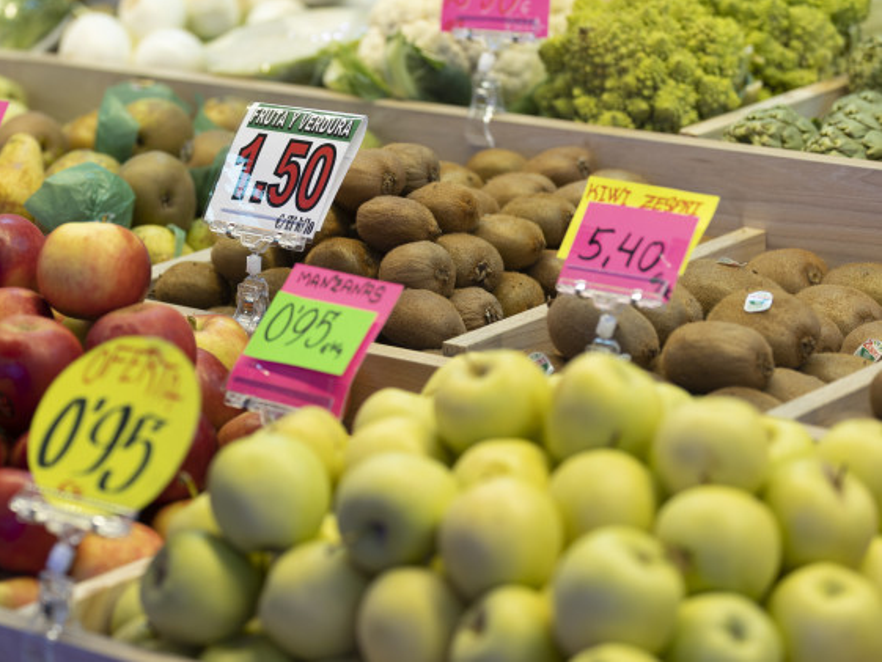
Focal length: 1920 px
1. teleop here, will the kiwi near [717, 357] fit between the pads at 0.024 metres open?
no
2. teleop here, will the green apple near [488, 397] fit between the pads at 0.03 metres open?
no
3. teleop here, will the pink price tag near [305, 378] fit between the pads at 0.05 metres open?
no
